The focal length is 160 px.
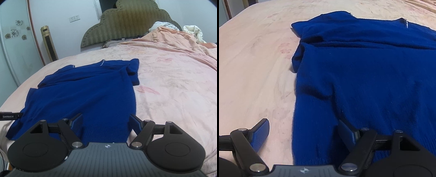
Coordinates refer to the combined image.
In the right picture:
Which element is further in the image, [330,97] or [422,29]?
[422,29]

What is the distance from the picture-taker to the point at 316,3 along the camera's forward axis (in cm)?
58.2

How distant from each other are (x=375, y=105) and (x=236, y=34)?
16.51 inches

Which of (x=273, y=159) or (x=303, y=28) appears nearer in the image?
(x=273, y=159)

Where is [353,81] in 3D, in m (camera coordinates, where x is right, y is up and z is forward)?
(0.038, 0.010, 0.223)

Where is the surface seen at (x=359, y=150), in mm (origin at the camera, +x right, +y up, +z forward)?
(18, -34, 80)

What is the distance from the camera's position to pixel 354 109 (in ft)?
0.602

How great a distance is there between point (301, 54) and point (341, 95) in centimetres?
11.6

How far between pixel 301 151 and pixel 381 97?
122 mm

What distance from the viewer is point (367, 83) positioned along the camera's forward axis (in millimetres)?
221

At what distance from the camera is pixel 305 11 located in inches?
19.74

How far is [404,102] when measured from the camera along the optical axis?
192mm

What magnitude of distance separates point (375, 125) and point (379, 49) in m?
0.171

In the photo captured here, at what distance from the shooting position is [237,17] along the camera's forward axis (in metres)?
0.530

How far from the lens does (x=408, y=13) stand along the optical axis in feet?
1.693

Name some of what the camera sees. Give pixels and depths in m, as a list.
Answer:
- pink bed sheet (222, 81): 0.232 m
- dark blue sweater (378, 81): 0.224 m

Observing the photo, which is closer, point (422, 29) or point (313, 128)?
point (313, 128)

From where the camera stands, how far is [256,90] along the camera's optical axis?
0.216m
